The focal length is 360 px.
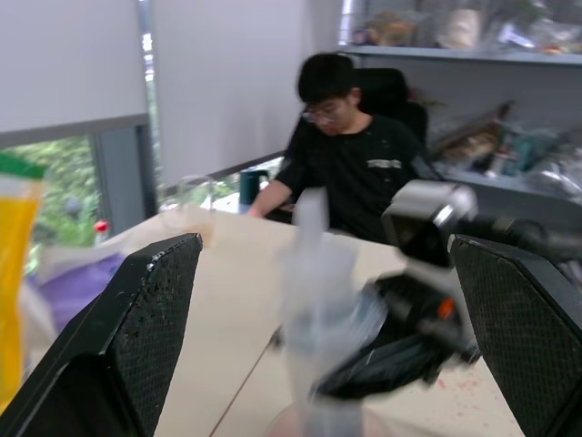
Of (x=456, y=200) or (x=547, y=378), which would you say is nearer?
(x=547, y=378)

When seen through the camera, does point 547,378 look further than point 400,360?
No

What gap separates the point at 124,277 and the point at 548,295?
8.0 centimetres

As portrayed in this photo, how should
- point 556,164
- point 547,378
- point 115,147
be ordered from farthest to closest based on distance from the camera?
point 556,164 → point 115,147 → point 547,378

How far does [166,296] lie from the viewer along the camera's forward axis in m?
0.078

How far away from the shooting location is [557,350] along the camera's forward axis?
0.204 ft

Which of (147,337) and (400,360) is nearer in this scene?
(147,337)

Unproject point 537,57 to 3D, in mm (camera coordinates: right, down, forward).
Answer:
(829, -555, 1191)

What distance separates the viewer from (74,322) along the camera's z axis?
6.2cm

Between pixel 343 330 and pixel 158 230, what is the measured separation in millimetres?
590

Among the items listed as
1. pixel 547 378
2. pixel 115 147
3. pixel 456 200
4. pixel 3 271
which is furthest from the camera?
pixel 115 147

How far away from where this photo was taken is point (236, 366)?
0.402 metres

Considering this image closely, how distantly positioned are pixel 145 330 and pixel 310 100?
3.518 feet

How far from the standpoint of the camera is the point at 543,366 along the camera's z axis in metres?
0.066

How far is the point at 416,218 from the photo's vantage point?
0.660 feet

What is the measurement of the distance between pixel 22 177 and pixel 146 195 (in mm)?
700

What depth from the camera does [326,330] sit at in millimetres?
161

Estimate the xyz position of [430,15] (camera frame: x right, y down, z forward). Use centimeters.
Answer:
(53.8, -80.5, 137.2)

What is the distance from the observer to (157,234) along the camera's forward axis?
0.672 metres

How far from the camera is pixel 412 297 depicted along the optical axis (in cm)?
20.5

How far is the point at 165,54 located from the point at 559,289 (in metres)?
1.049

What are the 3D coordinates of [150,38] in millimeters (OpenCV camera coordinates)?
(-354, -461, 889)

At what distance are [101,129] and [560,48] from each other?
1.427 meters
